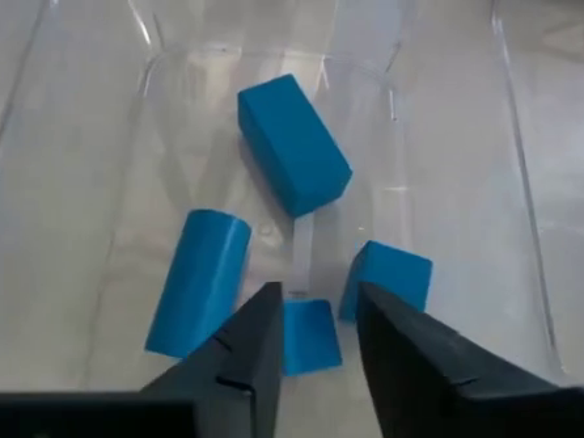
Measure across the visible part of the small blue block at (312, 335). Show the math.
Physical size ≈ 2.6 cm
Opposite edges: (312, 300), (312, 371)
Apparent size = 371 - 300 = 71 px
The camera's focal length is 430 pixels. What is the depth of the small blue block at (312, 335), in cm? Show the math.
Depth = focal length × physical size / apparent size = 430 × 2.6 / 71 = 15.7 cm
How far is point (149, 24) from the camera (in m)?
0.240
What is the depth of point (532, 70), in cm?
25.6
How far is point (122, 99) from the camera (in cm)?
22.1
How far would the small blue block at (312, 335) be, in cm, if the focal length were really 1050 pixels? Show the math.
Depth = focal length × physical size / apparent size = 1050 × 2.6 / 71 = 38.5 cm
